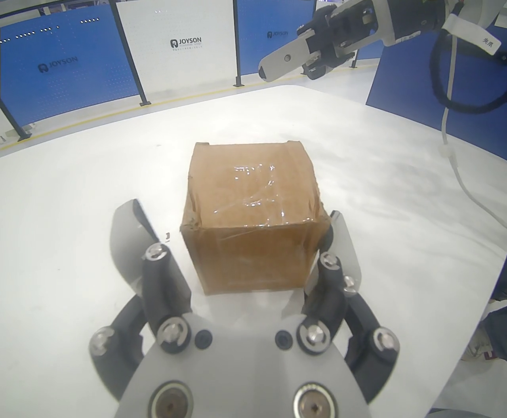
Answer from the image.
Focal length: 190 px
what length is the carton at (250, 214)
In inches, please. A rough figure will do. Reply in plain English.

The real-world length of the carton at (250, 214) comes to approximately 4 in.

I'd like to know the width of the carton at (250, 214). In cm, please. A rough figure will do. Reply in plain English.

The carton at (250, 214) is roughly 7 cm across.

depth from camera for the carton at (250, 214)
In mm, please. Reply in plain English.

In this image, the depth of the carton at (250, 214) is roughly 96 mm.

